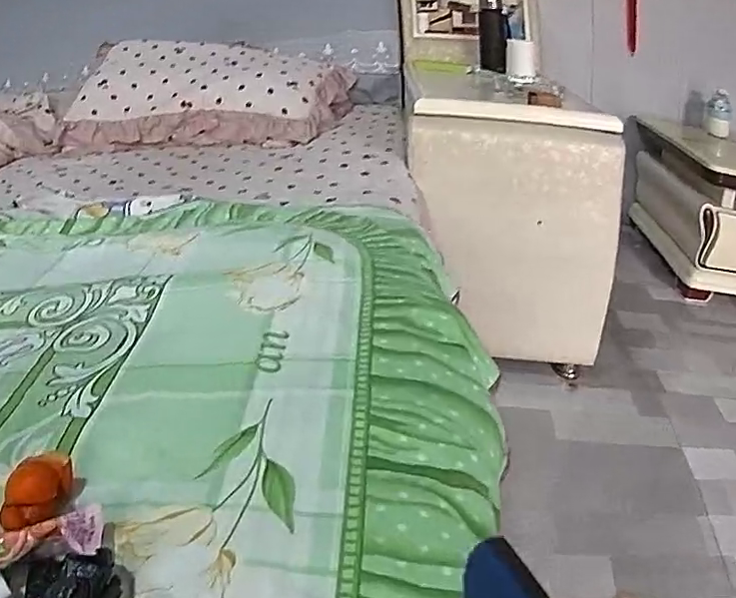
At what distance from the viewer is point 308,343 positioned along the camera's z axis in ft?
1.739

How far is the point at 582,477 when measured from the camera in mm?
1125

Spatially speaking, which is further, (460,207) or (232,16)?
(232,16)

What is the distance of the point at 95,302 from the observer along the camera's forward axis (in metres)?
0.632

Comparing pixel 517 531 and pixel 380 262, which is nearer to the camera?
pixel 380 262

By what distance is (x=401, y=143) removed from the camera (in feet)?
4.635

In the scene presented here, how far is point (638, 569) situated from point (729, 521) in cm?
27.2

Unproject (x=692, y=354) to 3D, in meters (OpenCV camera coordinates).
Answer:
(0.927, 0.120, 1.556)

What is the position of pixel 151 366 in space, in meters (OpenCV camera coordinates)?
(-0.190, 0.059, 0.514)

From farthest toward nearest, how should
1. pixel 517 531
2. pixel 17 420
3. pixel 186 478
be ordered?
pixel 517 531 → pixel 17 420 → pixel 186 478

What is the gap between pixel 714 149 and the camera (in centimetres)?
187.9

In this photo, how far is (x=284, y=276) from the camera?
639 mm

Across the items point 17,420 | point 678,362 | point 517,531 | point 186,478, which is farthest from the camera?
point 678,362

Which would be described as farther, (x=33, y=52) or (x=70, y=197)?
(x=33, y=52)

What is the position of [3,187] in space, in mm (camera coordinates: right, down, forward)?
(-865, -301, 1293)

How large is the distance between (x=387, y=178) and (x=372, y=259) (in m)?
0.538

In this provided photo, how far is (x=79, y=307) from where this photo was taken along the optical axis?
2.047 ft

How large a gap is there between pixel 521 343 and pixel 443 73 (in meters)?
0.747

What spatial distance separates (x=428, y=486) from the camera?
394mm

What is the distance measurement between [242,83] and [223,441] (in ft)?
4.500

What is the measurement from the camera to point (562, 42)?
2.135 meters

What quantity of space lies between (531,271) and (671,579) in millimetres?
676

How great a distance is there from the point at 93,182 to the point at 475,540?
4.093 ft
